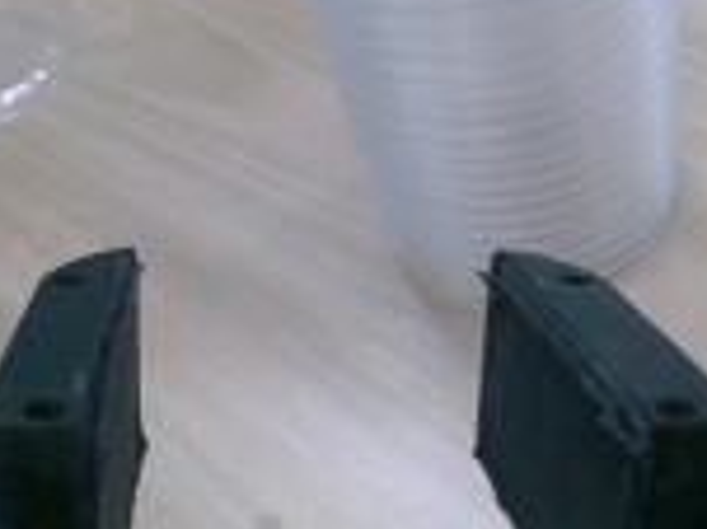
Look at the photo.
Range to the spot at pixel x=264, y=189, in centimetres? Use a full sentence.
Looking through the camera, the spot at pixel x=264, y=189 is about 28.2 cm away.

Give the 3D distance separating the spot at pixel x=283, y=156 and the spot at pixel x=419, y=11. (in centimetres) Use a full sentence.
The spot at pixel x=283, y=156 and the spot at pixel x=419, y=11 sit about 11.4 cm from each other.

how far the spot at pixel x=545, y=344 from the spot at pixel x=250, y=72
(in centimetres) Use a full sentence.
The real-world distance between the spot at pixel x=545, y=344 and the spot at pixel x=250, y=72 is approximately 24.2 cm.

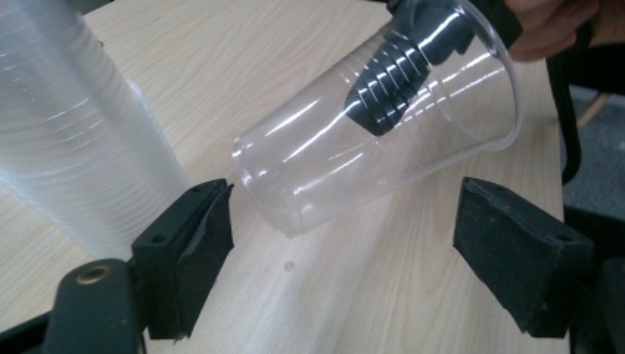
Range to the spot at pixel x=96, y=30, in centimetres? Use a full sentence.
Looking through the camera, the spot at pixel x=96, y=30 is about 42.2 cm away.

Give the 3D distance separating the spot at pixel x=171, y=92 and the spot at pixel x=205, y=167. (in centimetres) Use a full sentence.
The spot at pixel x=171, y=92 and the spot at pixel x=205, y=167 sit about 11.9 cm from each other.

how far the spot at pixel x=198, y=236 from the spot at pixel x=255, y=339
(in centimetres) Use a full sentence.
The real-world distance between the spot at pixel x=198, y=236 and the spot at pixel x=255, y=339 is approximately 11.7 cm.

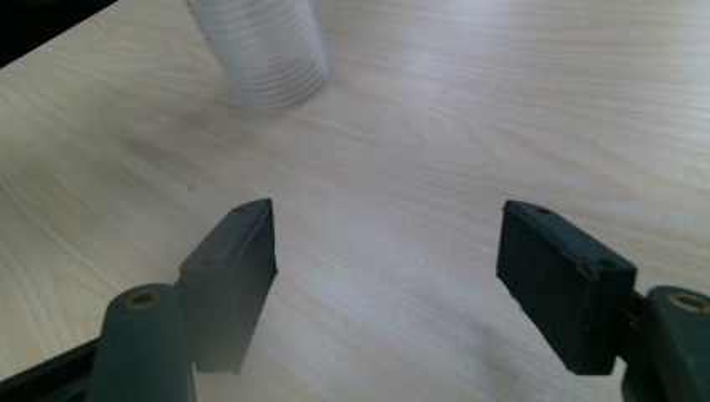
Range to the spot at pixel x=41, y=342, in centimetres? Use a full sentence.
Looking through the camera, the spot at pixel x=41, y=342 is about 17.0 cm away.

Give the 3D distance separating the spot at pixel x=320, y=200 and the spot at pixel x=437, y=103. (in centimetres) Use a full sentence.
The spot at pixel x=320, y=200 and the spot at pixel x=437, y=103 sit about 9.0 cm from each other.

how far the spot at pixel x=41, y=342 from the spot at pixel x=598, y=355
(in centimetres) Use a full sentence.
The real-world distance between the spot at pixel x=41, y=342 and the spot at pixel x=598, y=355 is approximately 22.2 cm.

